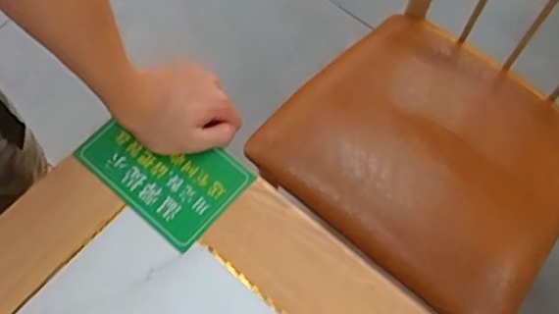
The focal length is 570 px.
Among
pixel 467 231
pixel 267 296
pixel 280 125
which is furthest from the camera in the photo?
pixel 280 125

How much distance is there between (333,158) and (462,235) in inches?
8.55

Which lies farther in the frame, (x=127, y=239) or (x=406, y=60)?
(x=406, y=60)

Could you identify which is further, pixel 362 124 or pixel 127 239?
pixel 362 124

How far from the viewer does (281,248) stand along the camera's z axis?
0.506 metres

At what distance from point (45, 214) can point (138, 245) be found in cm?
9.5

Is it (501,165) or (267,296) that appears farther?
(501,165)

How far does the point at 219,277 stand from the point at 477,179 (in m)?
0.497

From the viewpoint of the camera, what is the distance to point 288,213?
520 millimetres

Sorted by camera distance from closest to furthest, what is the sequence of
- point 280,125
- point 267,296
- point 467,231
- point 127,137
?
point 267,296, point 127,137, point 467,231, point 280,125

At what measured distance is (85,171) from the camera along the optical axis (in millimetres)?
539

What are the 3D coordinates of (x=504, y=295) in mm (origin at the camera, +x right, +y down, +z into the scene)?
(306, 188, 776)

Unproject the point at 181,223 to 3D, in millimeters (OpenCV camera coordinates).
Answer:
(-89, 60, 518)

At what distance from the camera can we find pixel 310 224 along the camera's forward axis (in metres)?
0.518

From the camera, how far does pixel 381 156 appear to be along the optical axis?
0.867 m

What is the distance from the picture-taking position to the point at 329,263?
1.651 ft

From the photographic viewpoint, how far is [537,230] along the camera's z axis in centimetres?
79.8

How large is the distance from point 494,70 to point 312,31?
0.731 m

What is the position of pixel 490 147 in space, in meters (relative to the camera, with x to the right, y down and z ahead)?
(0.325, -0.014, 0.879)

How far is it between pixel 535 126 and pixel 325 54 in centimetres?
78.2

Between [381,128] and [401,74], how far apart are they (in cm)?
11.0

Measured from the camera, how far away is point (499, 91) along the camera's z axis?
92.3 cm

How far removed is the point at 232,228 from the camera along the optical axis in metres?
0.513
